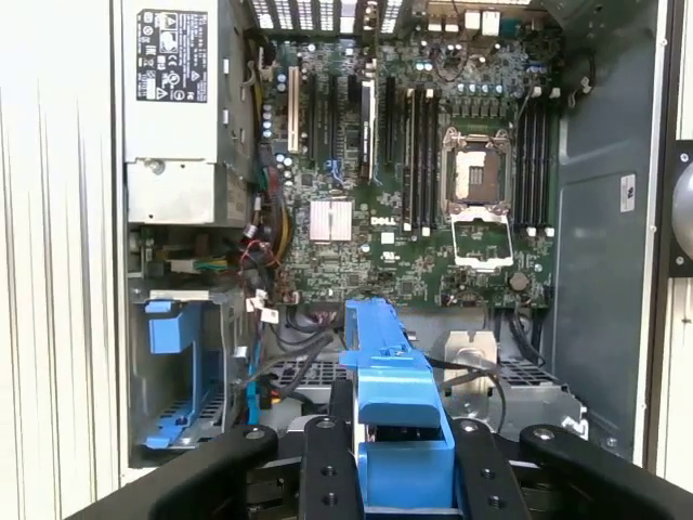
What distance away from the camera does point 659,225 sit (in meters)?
0.331

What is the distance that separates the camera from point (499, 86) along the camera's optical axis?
455 mm

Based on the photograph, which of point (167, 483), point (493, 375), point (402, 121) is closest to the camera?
point (167, 483)

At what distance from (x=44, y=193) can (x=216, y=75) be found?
29.8 centimetres

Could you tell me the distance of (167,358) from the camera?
1.309 ft

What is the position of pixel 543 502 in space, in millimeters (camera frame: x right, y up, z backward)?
(49, -59, -106)

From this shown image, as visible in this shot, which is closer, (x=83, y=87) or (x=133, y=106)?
(x=133, y=106)

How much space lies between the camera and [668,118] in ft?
1.074

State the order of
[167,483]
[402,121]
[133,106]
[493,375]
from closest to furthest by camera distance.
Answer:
[167,483] → [133,106] → [493,375] → [402,121]

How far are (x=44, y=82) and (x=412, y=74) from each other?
0.400 metres

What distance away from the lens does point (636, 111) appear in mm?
352

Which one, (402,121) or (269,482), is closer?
(269,482)

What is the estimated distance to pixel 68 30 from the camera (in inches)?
18.06

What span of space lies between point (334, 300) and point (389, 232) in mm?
96

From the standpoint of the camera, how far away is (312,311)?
0.476 meters

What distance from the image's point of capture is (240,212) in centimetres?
41.1

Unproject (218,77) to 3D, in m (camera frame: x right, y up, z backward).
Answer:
(-0.093, 0.138, -0.311)

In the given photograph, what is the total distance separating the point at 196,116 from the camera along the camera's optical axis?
0.309 meters

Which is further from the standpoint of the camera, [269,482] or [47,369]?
[47,369]

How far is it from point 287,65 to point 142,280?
27.2cm

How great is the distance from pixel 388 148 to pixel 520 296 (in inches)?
8.76

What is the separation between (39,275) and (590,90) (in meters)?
0.610

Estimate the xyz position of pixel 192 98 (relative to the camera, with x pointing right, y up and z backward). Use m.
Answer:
(-0.111, 0.122, -0.308)
